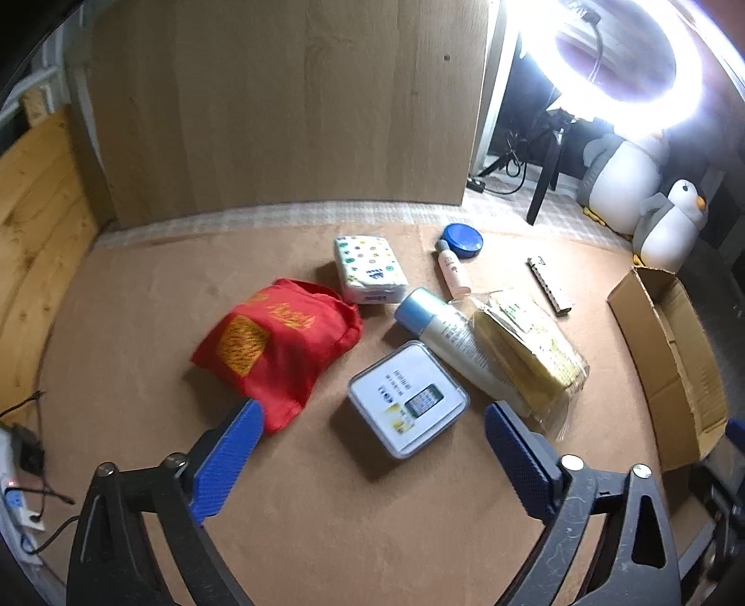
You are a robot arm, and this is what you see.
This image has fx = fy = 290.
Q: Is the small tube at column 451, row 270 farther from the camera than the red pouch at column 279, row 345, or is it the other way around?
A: small tube
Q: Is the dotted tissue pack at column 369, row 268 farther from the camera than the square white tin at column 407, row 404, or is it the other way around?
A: dotted tissue pack
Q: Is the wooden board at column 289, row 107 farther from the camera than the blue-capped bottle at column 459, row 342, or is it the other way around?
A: wooden board
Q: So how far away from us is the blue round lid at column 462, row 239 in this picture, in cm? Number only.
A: 31.2
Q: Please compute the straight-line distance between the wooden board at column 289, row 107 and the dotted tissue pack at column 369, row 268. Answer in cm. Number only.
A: 22.9
